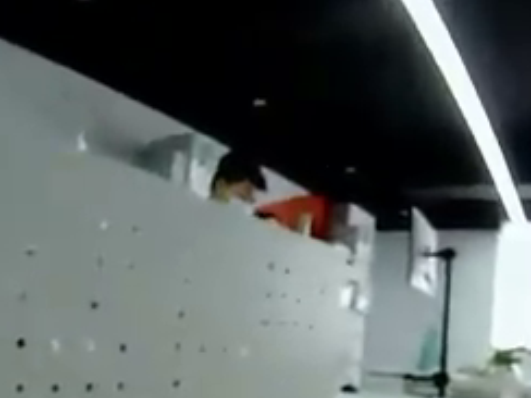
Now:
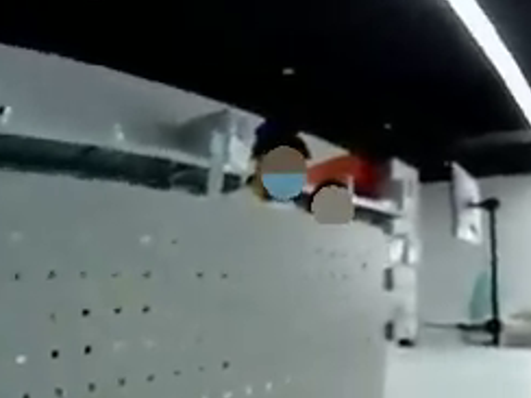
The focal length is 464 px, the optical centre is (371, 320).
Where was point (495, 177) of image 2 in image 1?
[451, 230]
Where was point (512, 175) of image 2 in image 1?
[469, 229]
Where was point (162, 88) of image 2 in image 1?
[133, 104]
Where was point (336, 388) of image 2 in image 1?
out of view
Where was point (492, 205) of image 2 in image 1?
[449, 256]
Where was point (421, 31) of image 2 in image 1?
[395, 76]
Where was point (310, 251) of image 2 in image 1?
[277, 268]
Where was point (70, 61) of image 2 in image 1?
[48, 63]
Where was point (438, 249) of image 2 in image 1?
[389, 297]
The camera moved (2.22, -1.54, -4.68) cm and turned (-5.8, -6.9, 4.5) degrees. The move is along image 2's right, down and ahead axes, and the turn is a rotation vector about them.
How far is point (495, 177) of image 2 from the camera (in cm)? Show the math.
In image 1: (451, 230)
Lens distortion: too large to triangulate
Depth ≈ 558.2 cm
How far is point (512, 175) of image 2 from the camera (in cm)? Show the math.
In image 1: (469, 229)
Lens distortion: too large to triangulate
Depth ≈ 547.5 cm
